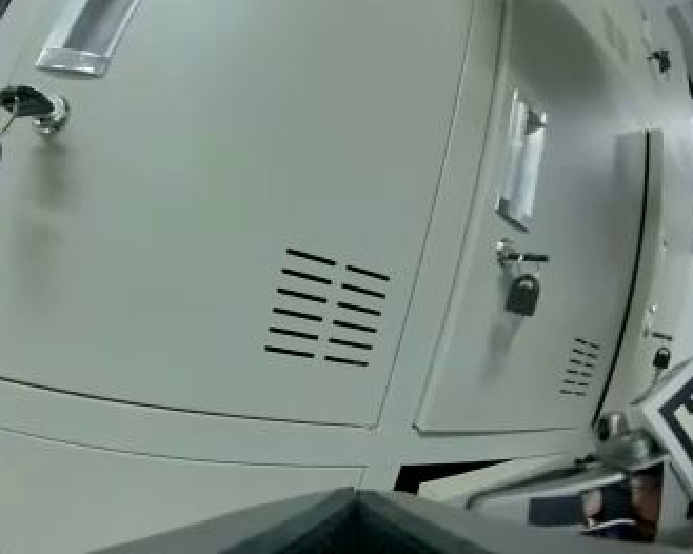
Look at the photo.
Relative to the camera, the point at (106, 432) sits at a depth of 13.7 centimeters.
Between the point at (405, 289) and the point at (89, 403), the object deeper in the scene is the point at (405, 289).
The camera is separated from the point at (281, 140) by 16.9 centimeters.
Relative to the camera, the point at (262, 331) sits at a depth of 16.9 centimeters.
Of the point at (64, 314) and the point at (441, 445), nearest the camera position is the point at (64, 314).
